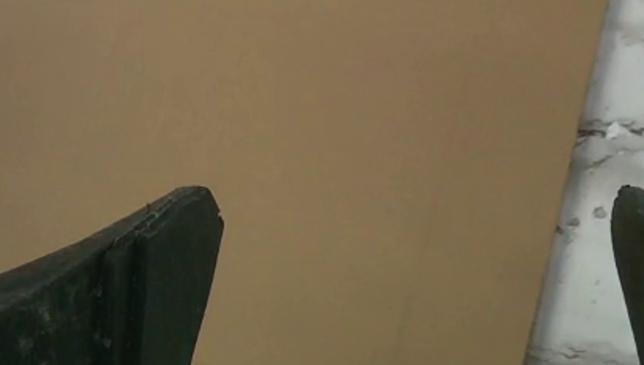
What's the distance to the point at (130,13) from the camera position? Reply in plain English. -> I'd say 0.45 meters.
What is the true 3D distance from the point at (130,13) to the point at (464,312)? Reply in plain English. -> Around 0.28 meters.
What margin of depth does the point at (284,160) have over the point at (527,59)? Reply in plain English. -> Roughly 0.06 meters farther from the camera.
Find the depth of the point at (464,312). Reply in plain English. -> I'd say 0.31 meters.
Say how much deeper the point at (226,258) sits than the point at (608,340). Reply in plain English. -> I'd say 0.10 meters.
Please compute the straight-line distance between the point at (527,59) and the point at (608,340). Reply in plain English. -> Somewhere around 0.13 meters.
